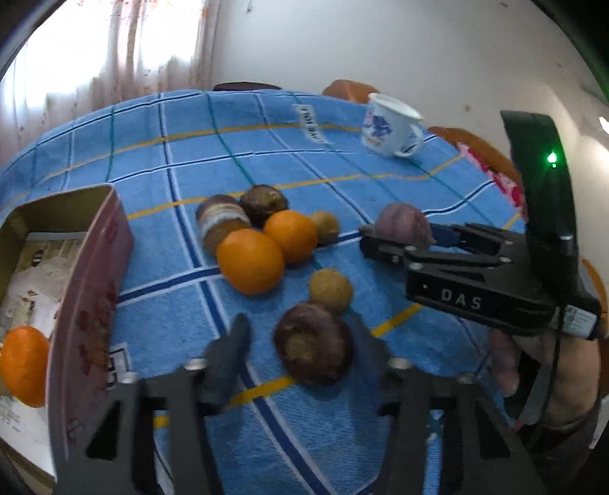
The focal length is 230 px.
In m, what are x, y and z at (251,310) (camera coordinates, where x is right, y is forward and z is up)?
(-0.027, 0.132, -0.029)

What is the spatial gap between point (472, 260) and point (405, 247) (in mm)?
43

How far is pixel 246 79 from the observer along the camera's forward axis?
1.80 m

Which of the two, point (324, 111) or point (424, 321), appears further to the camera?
point (324, 111)

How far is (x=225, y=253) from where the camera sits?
12.5 cm

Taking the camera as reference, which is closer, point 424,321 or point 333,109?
point 424,321

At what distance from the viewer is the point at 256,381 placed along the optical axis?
0.345ft

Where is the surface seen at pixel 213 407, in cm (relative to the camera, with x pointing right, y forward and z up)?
(-2.8, 6.2, -4.8)

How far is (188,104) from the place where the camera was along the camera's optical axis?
25.9 cm

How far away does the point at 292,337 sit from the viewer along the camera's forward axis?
0.351 ft

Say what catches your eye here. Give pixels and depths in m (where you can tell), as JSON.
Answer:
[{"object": "dark brown wrinkled fruit", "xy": [311, 347], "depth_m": 0.101}, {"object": "pink tin box", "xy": [89, 289]}, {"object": "orange", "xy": [22, 365]}]

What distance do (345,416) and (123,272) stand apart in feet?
0.53

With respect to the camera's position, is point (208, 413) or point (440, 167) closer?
point (208, 413)

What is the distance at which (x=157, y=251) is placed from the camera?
0.476ft

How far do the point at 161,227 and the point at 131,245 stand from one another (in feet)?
0.10

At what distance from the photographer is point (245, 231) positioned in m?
0.13

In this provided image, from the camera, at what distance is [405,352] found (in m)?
0.13
